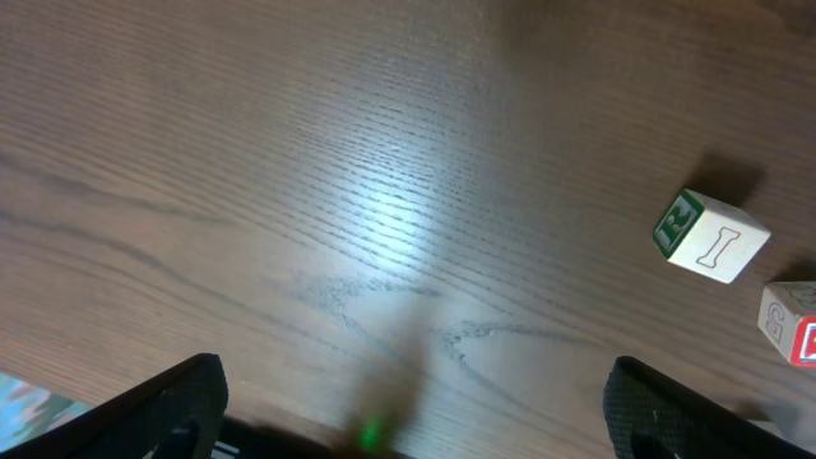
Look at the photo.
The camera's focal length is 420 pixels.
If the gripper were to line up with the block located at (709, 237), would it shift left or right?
Right

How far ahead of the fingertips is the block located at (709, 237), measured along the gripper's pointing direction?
Roughly 9.4 centimetres

